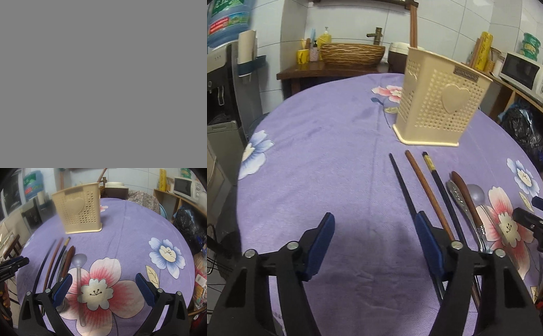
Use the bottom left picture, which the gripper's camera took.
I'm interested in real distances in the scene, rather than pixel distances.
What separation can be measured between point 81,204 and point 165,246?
10.78 inches

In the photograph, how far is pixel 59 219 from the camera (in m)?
0.37

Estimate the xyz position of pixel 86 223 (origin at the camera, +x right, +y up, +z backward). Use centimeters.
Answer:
(-5.2, 8.8, -23.2)

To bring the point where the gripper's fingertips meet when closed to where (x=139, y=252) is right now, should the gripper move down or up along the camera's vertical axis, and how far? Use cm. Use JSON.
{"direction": "up", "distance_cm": 3.4}

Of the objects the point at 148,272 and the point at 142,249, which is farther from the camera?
the point at 142,249

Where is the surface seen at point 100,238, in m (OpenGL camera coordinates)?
(-0.010, 0.038, -0.231)

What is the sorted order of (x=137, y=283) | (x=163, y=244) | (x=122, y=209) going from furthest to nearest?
1. (x=122, y=209)
2. (x=163, y=244)
3. (x=137, y=283)

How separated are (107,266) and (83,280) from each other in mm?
57

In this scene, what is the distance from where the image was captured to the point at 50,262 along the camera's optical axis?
178 mm

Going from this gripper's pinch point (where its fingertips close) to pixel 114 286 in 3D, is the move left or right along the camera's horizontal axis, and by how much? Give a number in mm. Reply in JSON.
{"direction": "right", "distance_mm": 19}

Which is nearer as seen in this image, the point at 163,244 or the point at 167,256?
the point at 167,256

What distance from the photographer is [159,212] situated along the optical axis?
634 millimetres

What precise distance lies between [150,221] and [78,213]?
0.30m

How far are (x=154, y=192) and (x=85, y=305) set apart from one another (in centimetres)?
142.6

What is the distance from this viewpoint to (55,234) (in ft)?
0.88

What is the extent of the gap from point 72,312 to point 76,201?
0.25 metres

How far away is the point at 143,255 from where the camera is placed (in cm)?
18.0

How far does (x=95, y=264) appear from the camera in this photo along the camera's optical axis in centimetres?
17.2

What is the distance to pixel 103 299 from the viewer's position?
0.12 meters

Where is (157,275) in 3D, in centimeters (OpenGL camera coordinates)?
(11.7, -5.2, -14.1)

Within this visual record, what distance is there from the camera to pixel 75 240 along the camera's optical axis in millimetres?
233

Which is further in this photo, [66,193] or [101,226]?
[101,226]

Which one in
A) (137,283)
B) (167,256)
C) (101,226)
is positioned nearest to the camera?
(137,283)

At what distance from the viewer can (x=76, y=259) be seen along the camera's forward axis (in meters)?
0.18

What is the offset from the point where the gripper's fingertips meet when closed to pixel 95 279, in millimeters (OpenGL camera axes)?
(-18, -19, -19)

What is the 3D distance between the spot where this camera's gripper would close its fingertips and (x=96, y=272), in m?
0.03

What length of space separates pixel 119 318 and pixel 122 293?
47 millimetres
